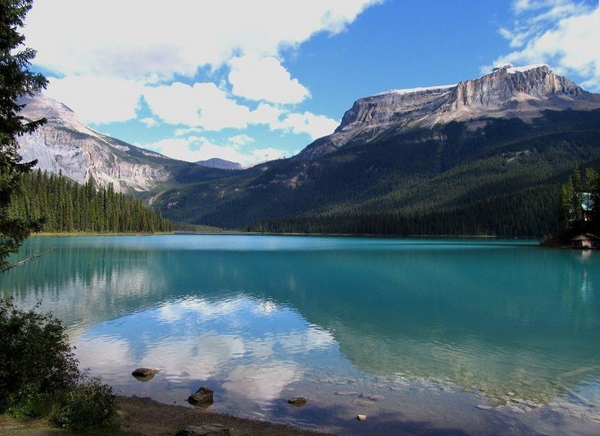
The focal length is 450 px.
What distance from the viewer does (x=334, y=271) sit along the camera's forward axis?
2628 inches

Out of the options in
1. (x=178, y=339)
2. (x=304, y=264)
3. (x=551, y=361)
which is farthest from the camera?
(x=304, y=264)

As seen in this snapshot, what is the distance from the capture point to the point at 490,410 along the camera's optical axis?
16.2m

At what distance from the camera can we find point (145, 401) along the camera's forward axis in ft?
53.7

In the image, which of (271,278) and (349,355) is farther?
(271,278)

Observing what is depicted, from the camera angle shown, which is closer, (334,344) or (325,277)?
(334,344)

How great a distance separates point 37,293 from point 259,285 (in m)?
22.0

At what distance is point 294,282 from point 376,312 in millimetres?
19477

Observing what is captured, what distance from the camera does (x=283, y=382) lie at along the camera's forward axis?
19.4 metres

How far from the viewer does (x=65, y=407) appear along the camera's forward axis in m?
12.6

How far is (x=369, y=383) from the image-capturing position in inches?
757

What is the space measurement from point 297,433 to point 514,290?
41.6 m

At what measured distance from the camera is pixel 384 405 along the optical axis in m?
16.6

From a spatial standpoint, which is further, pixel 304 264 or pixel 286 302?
pixel 304 264

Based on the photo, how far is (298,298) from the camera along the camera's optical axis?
42.8 m

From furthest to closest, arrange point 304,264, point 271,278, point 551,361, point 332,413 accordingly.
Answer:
point 304,264 → point 271,278 → point 551,361 → point 332,413

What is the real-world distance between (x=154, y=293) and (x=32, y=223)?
3170 centimetres

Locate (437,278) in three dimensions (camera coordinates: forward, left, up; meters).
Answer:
(58.56, -17.80, -7.81)

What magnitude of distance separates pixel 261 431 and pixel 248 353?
34.0 ft

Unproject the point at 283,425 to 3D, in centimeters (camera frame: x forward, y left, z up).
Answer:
(1453, 54, -668)

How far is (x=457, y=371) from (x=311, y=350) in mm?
7559

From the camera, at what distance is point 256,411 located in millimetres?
16016

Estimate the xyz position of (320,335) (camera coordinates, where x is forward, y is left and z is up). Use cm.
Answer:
(2802, -128, -731)
